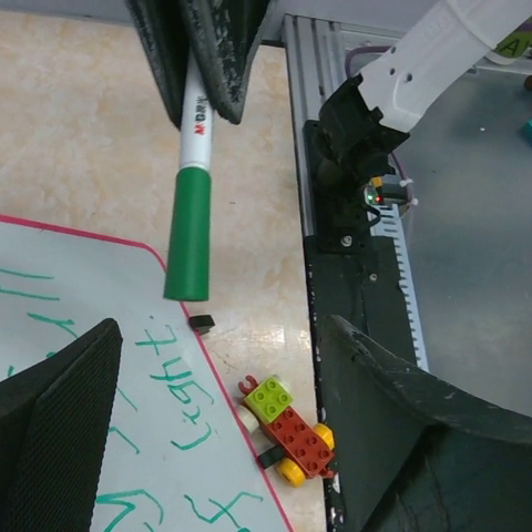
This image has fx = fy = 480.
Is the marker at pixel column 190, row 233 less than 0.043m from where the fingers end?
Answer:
yes
